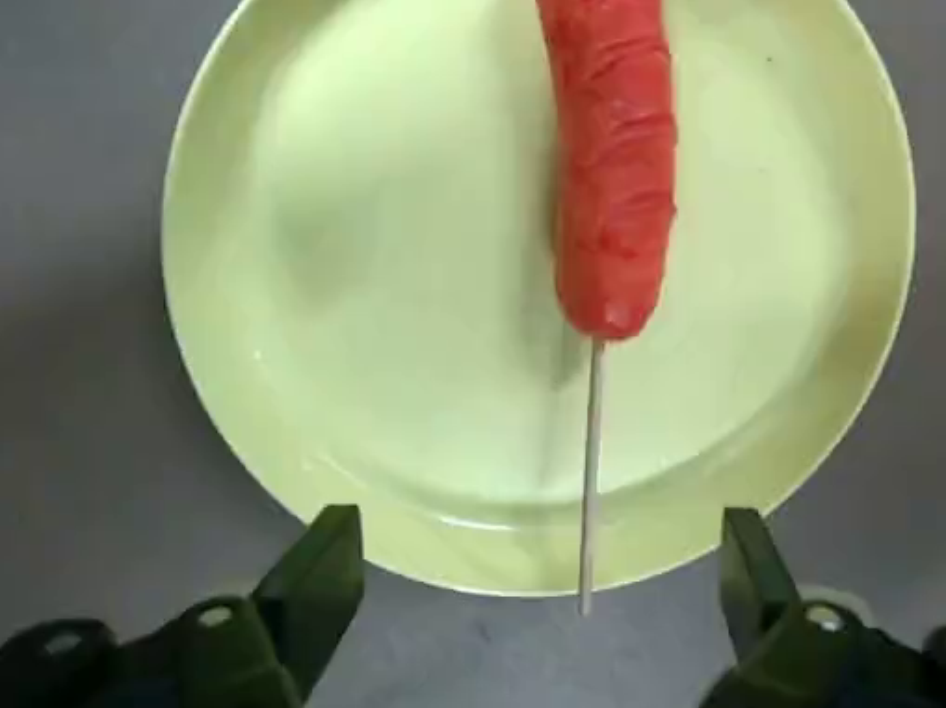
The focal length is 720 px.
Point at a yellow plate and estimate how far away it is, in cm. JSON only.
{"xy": [357, 218], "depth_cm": 18.0}
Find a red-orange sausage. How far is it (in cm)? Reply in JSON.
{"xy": [610, 199], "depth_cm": 16.3}
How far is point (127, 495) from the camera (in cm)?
19.0
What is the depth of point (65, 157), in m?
0.166
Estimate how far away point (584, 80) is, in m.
0.156
